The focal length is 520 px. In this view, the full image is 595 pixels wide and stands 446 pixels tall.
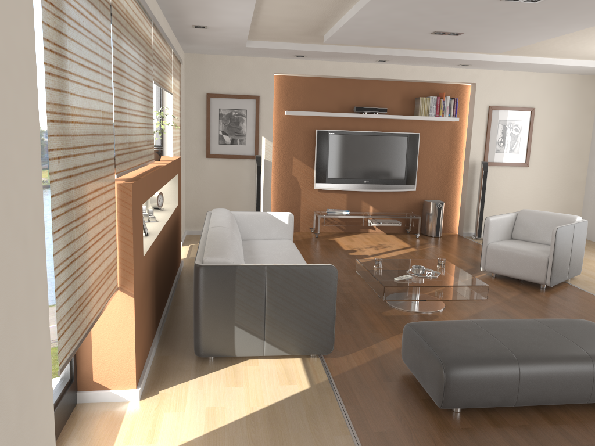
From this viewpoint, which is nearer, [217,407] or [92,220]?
[92,220]

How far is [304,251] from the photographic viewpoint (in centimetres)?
662

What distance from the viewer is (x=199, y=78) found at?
7.08 metres

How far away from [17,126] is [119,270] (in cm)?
139

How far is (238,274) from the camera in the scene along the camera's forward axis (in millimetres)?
3227

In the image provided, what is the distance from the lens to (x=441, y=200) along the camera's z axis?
8124mm

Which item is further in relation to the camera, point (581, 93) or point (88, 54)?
point (581, 93)

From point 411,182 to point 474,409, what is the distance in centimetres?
536

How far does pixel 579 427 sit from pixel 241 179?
18.0 feet

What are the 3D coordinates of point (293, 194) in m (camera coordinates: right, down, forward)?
(-0.06, -0.43, 7.79)

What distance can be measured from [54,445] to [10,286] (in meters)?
0.71

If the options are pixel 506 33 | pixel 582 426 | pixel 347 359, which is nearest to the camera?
pixel 582 426

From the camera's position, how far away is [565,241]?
523 centimetres

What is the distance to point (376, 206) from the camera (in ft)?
26.3

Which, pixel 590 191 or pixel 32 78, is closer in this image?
pixel 32 78

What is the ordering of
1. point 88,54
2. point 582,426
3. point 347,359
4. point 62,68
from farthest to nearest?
point 347,359
point 582,426
point 88,54
point 62,68

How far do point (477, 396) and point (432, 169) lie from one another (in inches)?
224

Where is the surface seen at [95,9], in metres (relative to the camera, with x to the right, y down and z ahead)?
(-0.86, -0.91, 2.20)

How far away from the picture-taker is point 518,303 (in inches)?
188

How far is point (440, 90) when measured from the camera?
7819 millimetres

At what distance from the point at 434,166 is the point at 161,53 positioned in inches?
193

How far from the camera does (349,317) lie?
167 inches

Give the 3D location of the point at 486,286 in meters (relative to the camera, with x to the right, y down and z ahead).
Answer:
(1.57, 0.53, 4.28)
